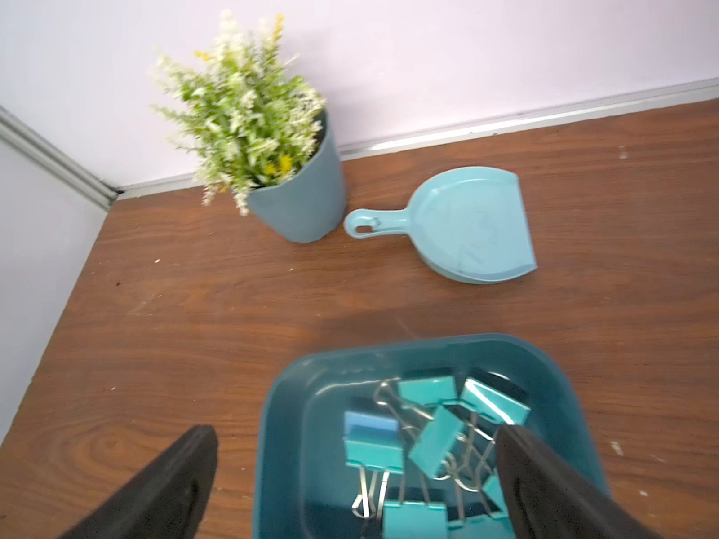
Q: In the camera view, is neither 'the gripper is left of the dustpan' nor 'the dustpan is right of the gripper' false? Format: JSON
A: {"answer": "yes"}
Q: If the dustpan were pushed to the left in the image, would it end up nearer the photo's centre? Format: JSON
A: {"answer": "yes"}
